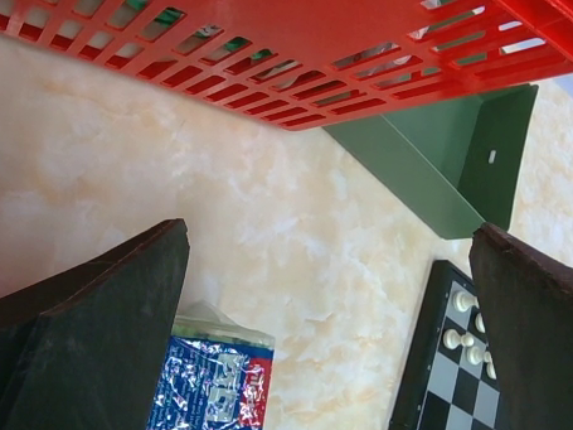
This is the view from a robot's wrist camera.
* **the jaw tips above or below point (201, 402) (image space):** above
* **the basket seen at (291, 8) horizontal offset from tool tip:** left: 0.6 in
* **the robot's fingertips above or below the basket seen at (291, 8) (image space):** below
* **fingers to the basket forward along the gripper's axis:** 3.8 in
